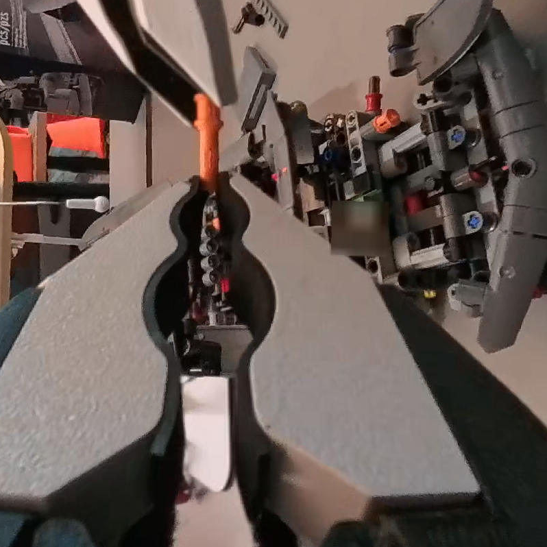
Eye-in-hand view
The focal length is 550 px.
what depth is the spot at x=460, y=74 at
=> approximately 0.193 m
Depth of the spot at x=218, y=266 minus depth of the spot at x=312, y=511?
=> approximately 0.207 m
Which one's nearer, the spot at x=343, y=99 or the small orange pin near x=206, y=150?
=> the small orange pin near x=206, y=150
